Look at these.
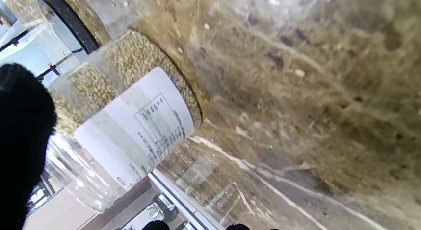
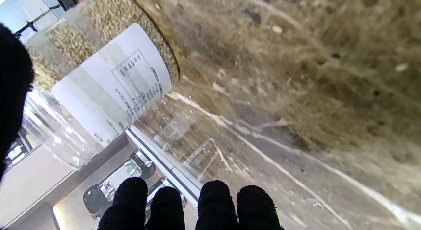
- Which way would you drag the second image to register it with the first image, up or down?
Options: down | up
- down
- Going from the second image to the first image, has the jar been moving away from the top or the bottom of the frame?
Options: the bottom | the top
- the top
